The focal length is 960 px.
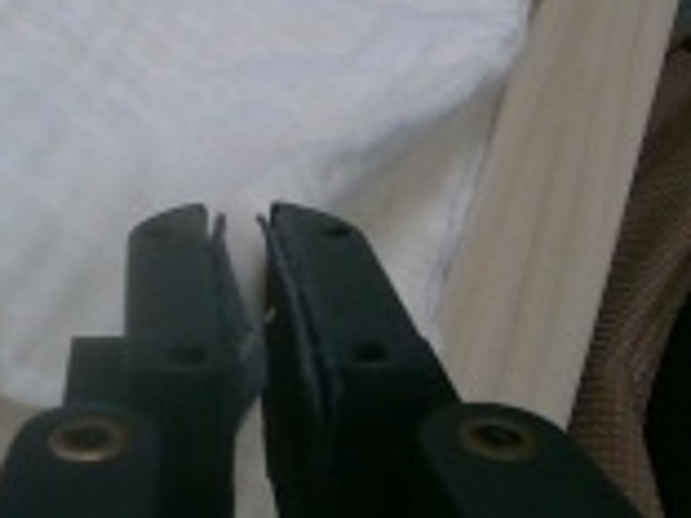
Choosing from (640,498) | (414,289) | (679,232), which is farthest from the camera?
(679,232)

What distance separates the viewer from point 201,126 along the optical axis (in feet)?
0.527

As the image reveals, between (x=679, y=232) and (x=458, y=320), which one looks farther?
(x=679, y=232)

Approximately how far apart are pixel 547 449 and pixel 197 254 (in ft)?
0.124

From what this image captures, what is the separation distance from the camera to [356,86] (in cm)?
17.7

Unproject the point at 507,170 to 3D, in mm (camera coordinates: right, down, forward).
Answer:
(31, -18, 202)

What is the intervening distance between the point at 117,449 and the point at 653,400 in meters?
0.239

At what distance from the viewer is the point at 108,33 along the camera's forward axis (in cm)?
16.3

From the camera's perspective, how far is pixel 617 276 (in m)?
0.305

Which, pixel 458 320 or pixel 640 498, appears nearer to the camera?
pixel 458 320

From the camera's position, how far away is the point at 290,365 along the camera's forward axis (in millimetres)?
87

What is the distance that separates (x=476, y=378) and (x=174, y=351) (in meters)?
0.101

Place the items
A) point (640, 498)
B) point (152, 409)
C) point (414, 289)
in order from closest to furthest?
1. point (152, 409)
2. point (414, 289)
3. point (640, 498)

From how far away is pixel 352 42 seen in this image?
185 millimetres

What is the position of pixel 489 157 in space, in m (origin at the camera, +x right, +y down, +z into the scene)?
(0.027, -0.021, 0.202)

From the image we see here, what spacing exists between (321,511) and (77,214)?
72mm

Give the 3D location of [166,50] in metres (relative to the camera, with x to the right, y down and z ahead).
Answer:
(-0.032, -0.037, 0.168)

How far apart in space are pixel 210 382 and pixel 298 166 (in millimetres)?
83

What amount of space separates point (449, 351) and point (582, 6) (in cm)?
10.9

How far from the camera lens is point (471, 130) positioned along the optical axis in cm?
20.3

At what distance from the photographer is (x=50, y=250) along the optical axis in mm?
127

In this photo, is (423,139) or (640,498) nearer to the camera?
(423,139)

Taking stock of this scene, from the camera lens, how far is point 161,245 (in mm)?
95
